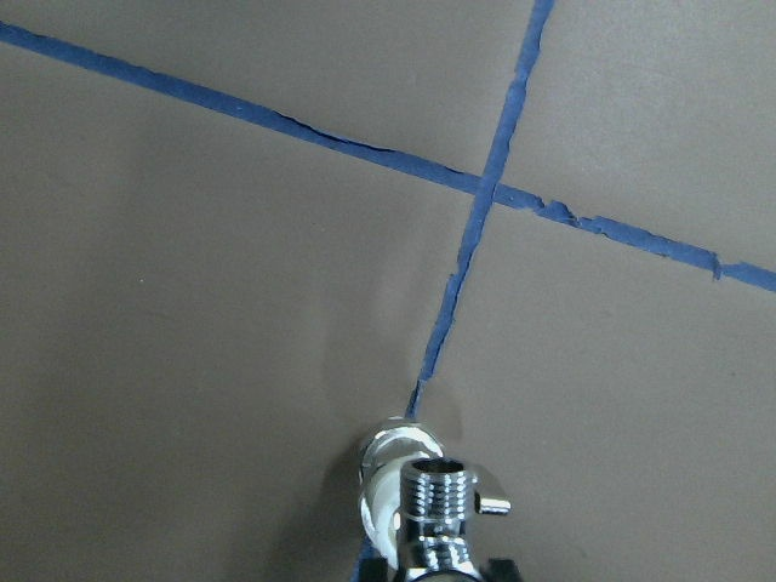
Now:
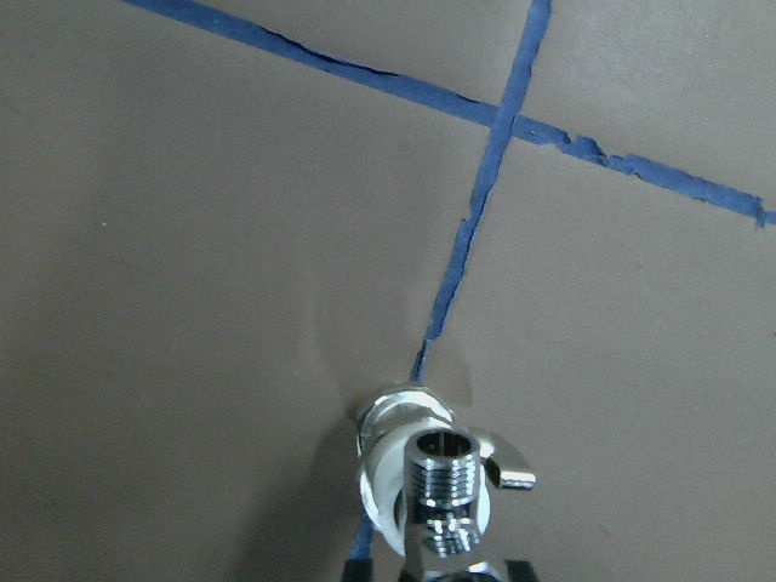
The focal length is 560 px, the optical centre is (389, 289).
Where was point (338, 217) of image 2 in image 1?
[342, 273]
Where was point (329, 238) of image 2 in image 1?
[334, 291]
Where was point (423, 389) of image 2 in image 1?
[417, 425]
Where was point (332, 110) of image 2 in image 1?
[337, 182]
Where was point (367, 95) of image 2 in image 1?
[367, 168]
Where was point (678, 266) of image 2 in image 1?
[643, 314]
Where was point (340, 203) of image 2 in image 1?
[343, 261]
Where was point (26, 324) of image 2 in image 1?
[72, 367]
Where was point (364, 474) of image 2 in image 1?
[364, 500]
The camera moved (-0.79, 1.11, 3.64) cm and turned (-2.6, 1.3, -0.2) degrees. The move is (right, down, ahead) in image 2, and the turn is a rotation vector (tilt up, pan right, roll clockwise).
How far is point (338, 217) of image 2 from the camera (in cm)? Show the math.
Match in image 1: (342, 273)
Lens distortion: small
With the camera's turn undone = (342, 273) rotated by (2.6, -1.3, 0.2) degrees = (329, 247)
Disparity in y = 247 - 217 = 30 px
Pixels from centre = 247 - 289 = -42 px
Depth = (focal length * move down - pixels from centre * move ahead) / disparity = (560 * 1.11 - (-42) * 3.64) / 30 = (621.6 - (-152.88)) / 30 = 774.48 / 30 = 25.8 cm
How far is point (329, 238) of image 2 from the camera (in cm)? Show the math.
Match in image 1: (334, 291)
Lens distortion: small
With the camera's turn undone = (334, 291) rotated by (2.6, -1.3, 0.2) degrees = (321, 265)
Disparity in y = 265 - 238 = 27 px
Pixels from centre = 265 - 289 = -24 px
Depth = (focal length * move down - pixels from centre * move ahead) / disparity = (560 * 1.11 - (-24) * 3.64) / 27 = (621.6 - (-87.36)) / 27 = 708.96 / 27 = 26.3 cm
